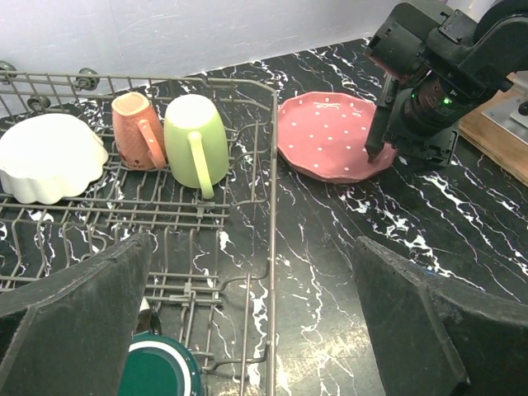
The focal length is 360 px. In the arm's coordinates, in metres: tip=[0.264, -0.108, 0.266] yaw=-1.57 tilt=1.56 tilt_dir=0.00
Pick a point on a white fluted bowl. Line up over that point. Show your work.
White fluted bowl: at (52, 156)
Going straight down, the gripper lands at: (242, 382)
Gap right in the image ≈ -0.247 m
Gap up in the image ≈ 0.247 m
Image right, in the arm's axes = (cos(yaw), sin(yaw)) = (cos(-1.57), sin(-1.57)) = (0.001, -1.000)
Image up, in the arm's axes = (-sin(yaw), cos(yaw)) = (1.000, 0.001)
Move = gap right × image right + gap up × image up = -0.247 × (0.001, -1.000) + 0.247 × (1.000, 0.001) = (0.247, 0.247) m
Goal = tip + move = (0.264, -0.108) + (0.247, 0.247) = (0.511, 0.139) m
Distance to move = √(0.247² + 0.247²) = 0.349 m
Lined up before moving (within 0.02 m)? 0.349 ≥ 0.02, so no
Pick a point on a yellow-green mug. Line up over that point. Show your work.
Yellow-green mug: at (193, 124)
Going straight down, the gripper lands at: (242, 382)
Gap right in the image ≈ -0.063 m
Gap up in the image ≈ 0.247 m
Image right, in the arm's axes = (cos(yaw), sin(yaw)) = (cos(-1.57), sin(-1.57)) = (0.001, -1.000)
Image up, in the arm's axes = (-sin(yaw), cos(yaw)) = (1.000, 0.001)
Move = gap right × image right + gap up × image up = -0.063 × (0.001, -1.000) + 0.247 × (1.000, 0.001) = (0.247, 0.063) m
Goal = tip + move = (0.264, -0.108) + (0.247, 0.063) = (0.511, -0.045) m
Distance to move = √(0.247² + 0.063²) = 0.255 m
Lined up before moving (within 0.02 m)? 0.255 ≥ 0.02, so no
